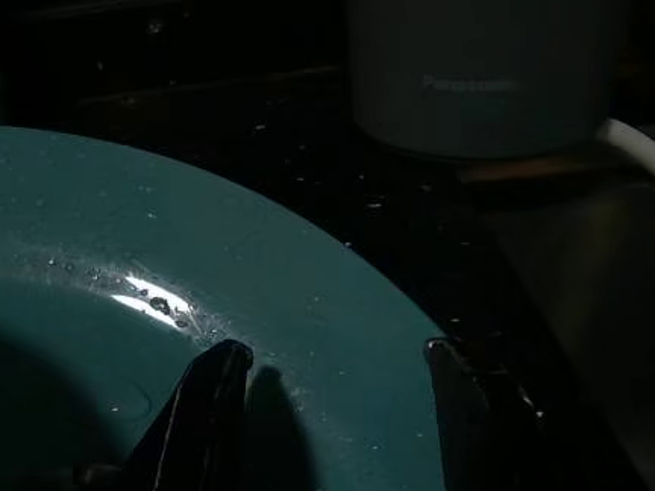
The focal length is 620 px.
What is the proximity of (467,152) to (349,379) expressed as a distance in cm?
15.7

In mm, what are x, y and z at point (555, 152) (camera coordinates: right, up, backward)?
(92, 38, -257)

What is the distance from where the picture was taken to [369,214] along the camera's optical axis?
0.24 m

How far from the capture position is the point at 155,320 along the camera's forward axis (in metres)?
0.13

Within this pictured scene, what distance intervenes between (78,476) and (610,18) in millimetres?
236

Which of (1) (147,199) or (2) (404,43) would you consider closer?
(1) (147,199)

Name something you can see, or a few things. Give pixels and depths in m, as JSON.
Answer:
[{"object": "teal plate", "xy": [34, 232], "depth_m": 0.135}]

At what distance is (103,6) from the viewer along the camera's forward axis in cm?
33.9

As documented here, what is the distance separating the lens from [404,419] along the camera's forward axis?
11.0 cm

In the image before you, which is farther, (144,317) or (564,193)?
(564,193)

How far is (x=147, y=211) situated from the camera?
139 millimetres

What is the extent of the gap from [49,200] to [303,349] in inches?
2.64

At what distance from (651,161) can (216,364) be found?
0.26 metres

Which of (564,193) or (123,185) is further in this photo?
(564,193)

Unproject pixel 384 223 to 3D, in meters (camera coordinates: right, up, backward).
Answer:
(0.021, 0.008, -0.233)

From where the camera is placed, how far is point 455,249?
0.711 ft

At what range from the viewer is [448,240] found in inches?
8.73

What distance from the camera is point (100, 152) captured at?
0.465 ft
